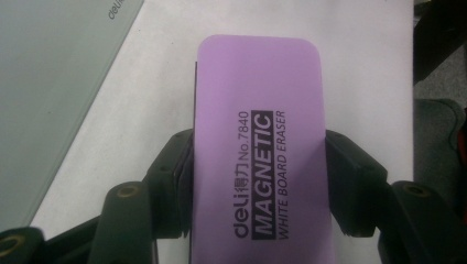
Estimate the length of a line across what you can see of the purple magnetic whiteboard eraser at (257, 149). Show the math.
Actual size: about 4.2 cm
Edges: (195, 149), (324, 149)
Apparent size = 324 - 195 = 129 px
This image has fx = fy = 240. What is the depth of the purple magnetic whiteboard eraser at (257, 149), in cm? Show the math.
Depth = focal length * actual size / apparent size = 240 * 4.2 / 129 = 7.8 cm
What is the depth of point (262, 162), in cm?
7.6
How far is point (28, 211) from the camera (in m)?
0.11
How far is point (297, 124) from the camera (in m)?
0.08
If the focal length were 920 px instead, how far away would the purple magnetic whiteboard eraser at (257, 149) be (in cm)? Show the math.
Depth = focal length * actual size / apparent size = 920 * 4.2 / 129 = 30.0 cm
